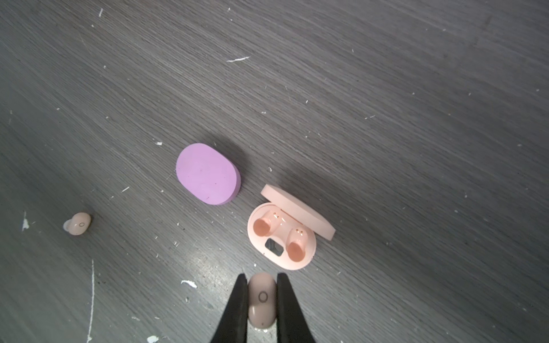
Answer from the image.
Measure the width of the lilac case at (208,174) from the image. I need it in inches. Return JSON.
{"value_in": 1.6}
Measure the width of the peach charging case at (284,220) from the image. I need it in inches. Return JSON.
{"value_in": 2.3}
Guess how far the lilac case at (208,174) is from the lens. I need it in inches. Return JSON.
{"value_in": 6.5}
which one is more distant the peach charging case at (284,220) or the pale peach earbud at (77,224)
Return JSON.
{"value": "pale peach earbud"}
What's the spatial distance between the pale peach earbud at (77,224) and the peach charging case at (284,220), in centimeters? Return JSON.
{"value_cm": 20.8}
